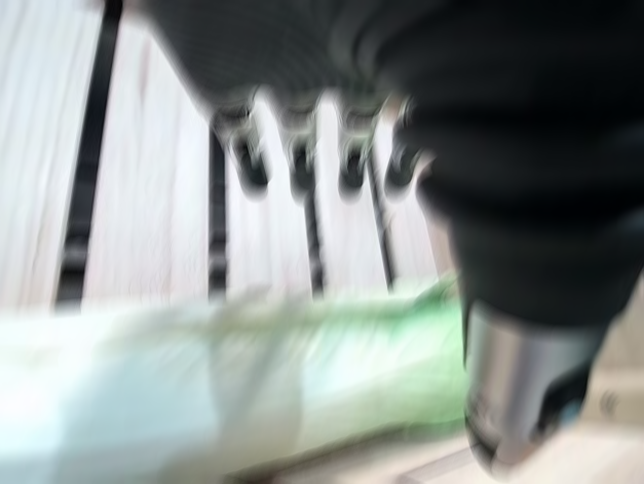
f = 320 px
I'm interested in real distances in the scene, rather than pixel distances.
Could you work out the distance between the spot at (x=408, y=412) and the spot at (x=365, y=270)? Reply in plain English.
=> Around 13.6 centimeters, point to point.
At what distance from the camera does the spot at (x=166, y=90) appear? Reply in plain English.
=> Looks like 24.6 centimeters.
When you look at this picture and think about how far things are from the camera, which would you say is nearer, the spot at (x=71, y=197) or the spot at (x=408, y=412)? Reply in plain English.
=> The spot at (x=408, y=412), I think.
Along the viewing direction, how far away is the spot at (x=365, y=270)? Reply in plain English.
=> It's about 27.6 centimeters away.
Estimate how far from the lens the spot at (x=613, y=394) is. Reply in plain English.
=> The depth is 17.5 centimeters.
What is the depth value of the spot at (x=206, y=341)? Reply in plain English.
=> Roughly 12.6 centimeters from the viewpoint.
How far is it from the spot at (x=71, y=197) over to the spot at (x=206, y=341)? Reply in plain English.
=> Best guess: 13.6 centimeters.
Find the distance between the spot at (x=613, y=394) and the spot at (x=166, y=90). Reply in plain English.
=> About 34.8 centimeters, straight-line.
